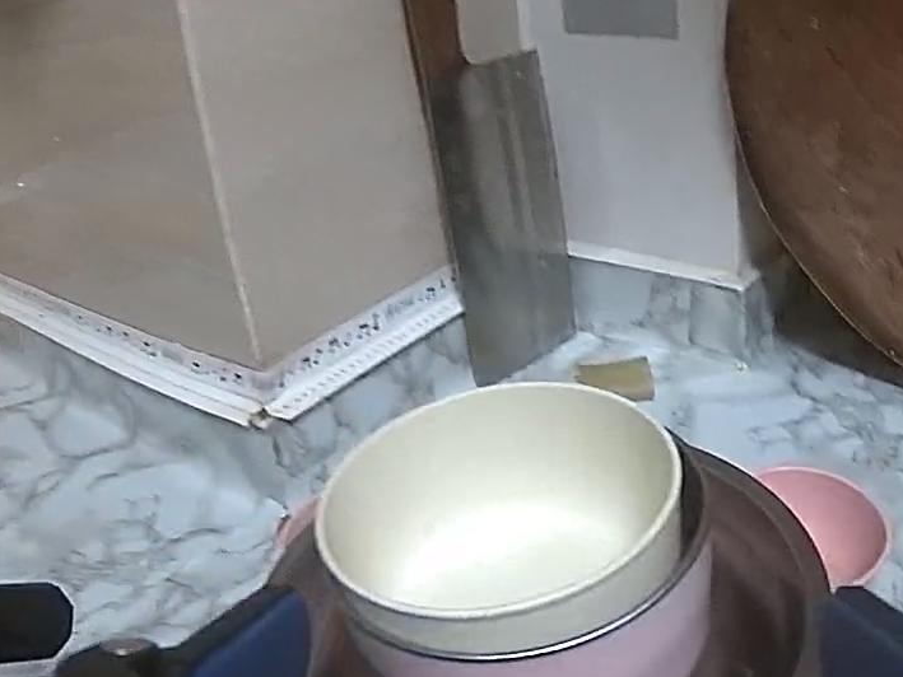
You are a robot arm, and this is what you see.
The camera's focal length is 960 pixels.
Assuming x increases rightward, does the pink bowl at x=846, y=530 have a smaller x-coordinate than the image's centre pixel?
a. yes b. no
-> b
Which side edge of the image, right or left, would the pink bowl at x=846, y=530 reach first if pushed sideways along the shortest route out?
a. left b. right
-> b
